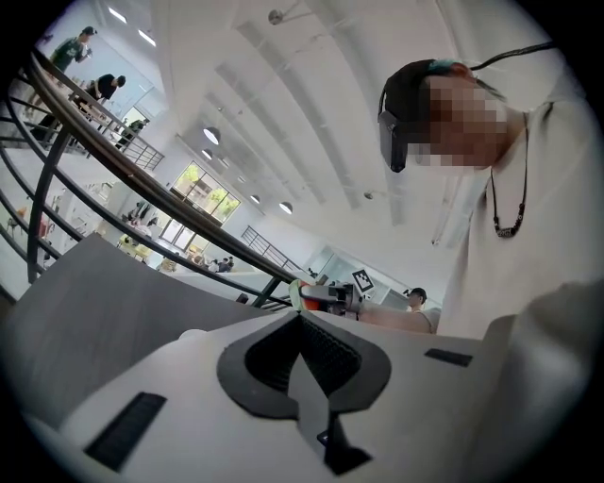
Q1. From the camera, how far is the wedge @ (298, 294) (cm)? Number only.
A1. 29.3

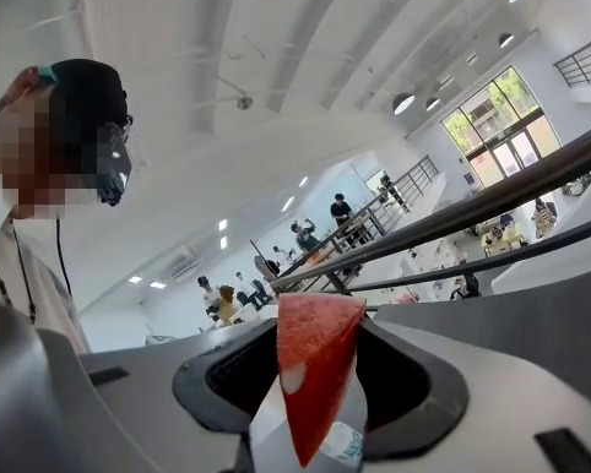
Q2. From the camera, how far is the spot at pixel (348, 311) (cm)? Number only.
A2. 9.2

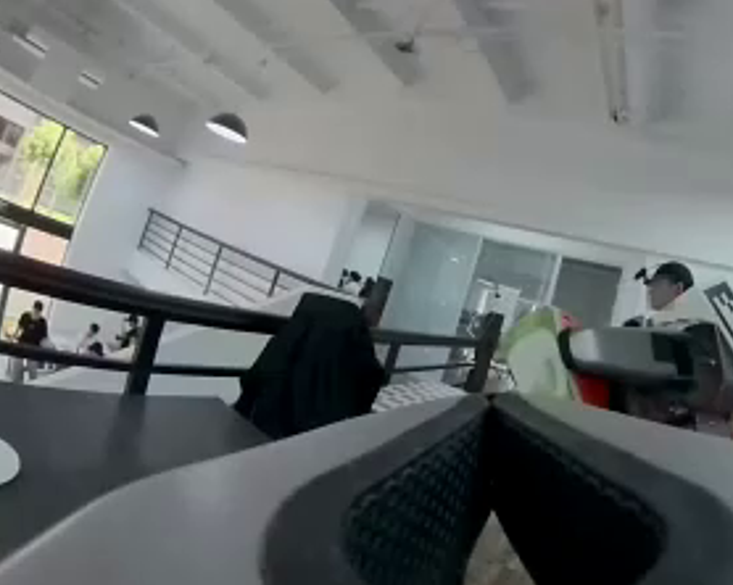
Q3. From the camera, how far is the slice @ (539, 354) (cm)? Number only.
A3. 23.7

